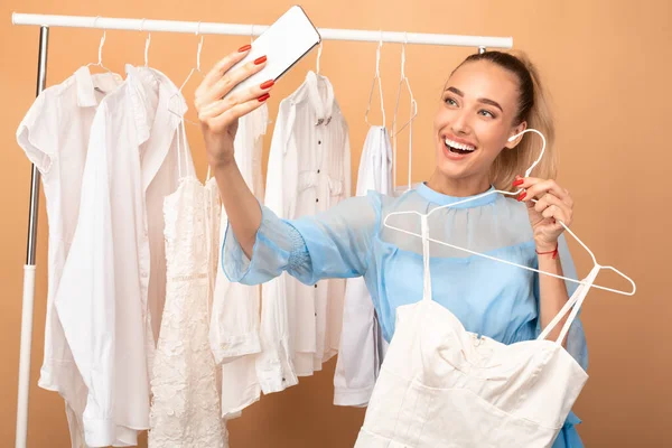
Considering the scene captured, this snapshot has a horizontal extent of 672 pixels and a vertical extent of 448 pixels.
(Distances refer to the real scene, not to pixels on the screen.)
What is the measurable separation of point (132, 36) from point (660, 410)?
2.78m

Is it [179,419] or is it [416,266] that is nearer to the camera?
[416,266]

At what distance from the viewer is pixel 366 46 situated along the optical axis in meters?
3.22

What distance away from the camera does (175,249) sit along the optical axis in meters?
2.11

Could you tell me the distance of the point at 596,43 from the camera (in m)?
3.20

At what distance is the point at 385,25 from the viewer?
3.20m

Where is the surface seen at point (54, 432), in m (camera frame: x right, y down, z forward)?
(-1.22, 0.91, 3.26)

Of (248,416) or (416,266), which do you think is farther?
(248,416)

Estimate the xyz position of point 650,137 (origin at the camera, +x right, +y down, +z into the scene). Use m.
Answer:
(1.35, -0.37, 3.22)

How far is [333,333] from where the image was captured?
8.52ft

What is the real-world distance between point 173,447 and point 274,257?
0.85 meters

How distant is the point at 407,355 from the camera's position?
149cm

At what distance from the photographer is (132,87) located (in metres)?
2.20

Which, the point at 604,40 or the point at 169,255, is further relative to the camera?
the point at 604,40

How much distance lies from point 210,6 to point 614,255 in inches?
80.2

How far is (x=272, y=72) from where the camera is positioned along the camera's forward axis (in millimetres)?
1328

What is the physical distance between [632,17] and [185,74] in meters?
1.92

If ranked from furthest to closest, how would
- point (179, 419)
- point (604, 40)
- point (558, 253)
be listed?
1. point (604, 40)
2. point (179, 419)
3. point (558, 253)

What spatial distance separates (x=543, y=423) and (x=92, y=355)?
1234 millimetres

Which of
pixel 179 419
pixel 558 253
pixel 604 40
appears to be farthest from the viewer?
pixel 604 40

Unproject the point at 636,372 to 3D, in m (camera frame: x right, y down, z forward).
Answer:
(1.31, 0.65, 3.26)

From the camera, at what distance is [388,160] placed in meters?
2.33

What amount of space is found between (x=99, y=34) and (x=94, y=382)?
1.71m
